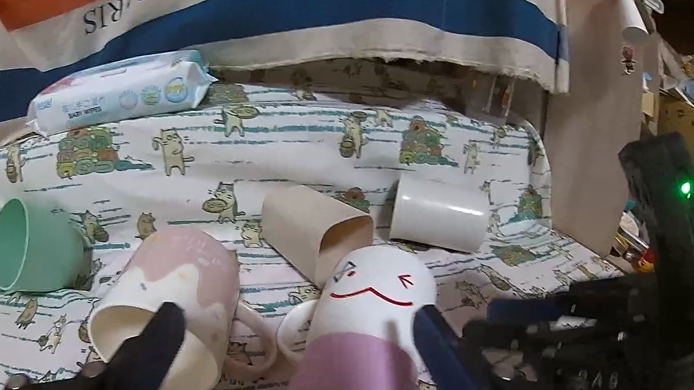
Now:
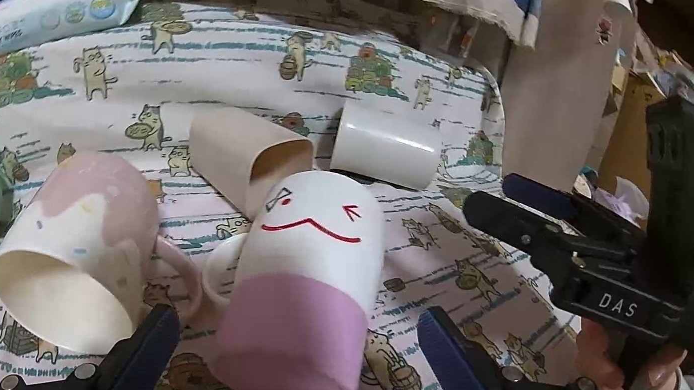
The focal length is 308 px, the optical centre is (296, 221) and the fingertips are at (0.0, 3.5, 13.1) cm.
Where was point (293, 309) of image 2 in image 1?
[355, 362]
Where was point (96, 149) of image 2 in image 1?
[175, 219]
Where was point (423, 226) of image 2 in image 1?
[475, 286]
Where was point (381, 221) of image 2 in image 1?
[432, 287]
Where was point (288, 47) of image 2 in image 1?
[346, 127]
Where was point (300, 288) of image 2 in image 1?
[362, 344]
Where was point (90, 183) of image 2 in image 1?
[183, 254]
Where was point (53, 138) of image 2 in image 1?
[134, 206]
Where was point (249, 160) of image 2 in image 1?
[317, 236]
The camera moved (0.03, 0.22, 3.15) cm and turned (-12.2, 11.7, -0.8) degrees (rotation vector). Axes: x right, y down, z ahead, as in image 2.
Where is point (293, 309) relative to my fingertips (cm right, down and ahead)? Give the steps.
Match in image 1: (355, 362)
Lens distortion: too large to triangulate
Estimated depth ~ 11.0 cm
Right of the camera ~ -0.1 cm
Down from the camera ~ 3.3 cm
From the fingertips = (right, down, depth) - fingertips = (-0.1, 3.3, 11.0) - (0.0, 3.5, 13.1) = (-0.1, -0.2, -2.1) cm
Would the fingertips close on that exact spot? yes
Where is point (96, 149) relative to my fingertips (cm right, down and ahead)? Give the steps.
Match in image 1: (175, 219)
Lens distortion: too large to triangulate
Estimated depth ~ 24.7 cm
Right of the camera ~ -19.4 cm
Down from the camera ~ -7.0 cm
From the fingertips = (right, down, depth) - fingertips = (-19.4, -7.0, 24.7) - (0.0, 3.5, 13.1) = (-19.4, -10.5, 11.6) cm
Would the fingertips close on that exact spot? no
